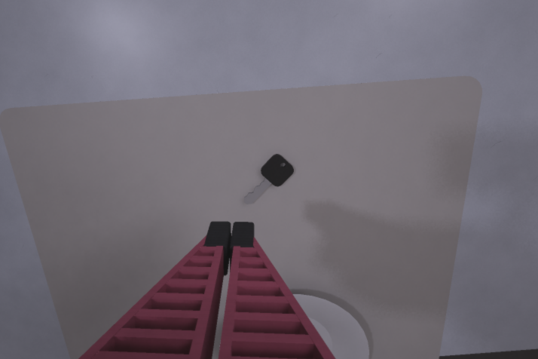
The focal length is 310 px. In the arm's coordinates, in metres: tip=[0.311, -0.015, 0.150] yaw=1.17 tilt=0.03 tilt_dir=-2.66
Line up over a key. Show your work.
Key: at (271, 176)
Spot straight below the gripper: (244, 174)
Gap right in the image ≈ 0.023 m
Gap up in the image ≈ -0.001 m
Image right, in the arm's axes = (cos(yaw), sin(yaw)) = (cos(1.17), sin(1.17)) = (0.390, 0.921)
Image up, in the arm's axes = (-sin(yaw), cos(yaw)) = (-0.921, 0.390)
Move = gap right × image right + gap up × image up = 0.023 × (0.390, 0.921) + (-0.001) × (-0.921, 0.390) = (0.010, 0.021) m
Target = tip + move = (0.311, -0.015) + (0.010, 0.021) = (0.321, 0.006) m
Length of the move = √(0.010² + 0.021²) = 0.023 m
Lined up to begin with (within 0.02 m)? 0.023 ≥ 0.02, so no
